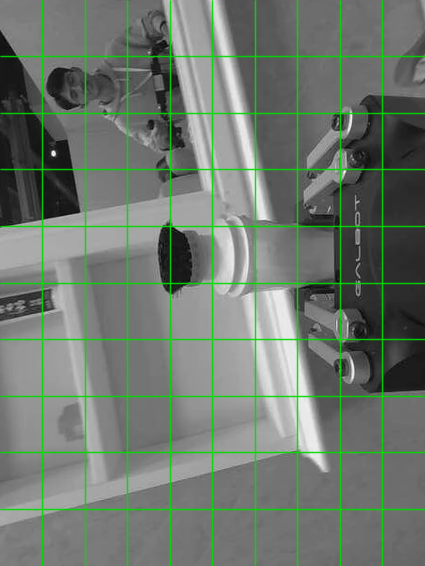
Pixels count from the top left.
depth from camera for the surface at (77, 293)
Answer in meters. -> 0.442
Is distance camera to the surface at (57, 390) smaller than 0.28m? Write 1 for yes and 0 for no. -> 0
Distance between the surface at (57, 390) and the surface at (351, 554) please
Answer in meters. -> 0.489
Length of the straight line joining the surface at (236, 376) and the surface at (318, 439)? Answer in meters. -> 0.155
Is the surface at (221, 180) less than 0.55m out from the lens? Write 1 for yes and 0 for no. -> 1
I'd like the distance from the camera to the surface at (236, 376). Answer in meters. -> 0.530
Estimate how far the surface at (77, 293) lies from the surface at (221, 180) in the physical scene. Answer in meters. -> 0.221
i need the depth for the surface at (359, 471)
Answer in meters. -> 0.541
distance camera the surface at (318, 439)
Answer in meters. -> 0.404
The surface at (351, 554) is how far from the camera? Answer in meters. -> 0.537
